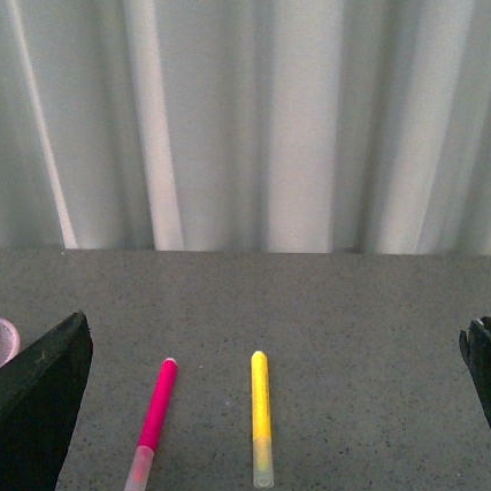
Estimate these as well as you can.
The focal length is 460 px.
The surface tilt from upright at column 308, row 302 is 90 degrees.
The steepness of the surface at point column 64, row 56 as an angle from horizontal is 86 degrees.
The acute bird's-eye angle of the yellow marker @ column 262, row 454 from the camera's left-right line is 90 degrees.
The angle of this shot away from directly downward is 58 degrees.
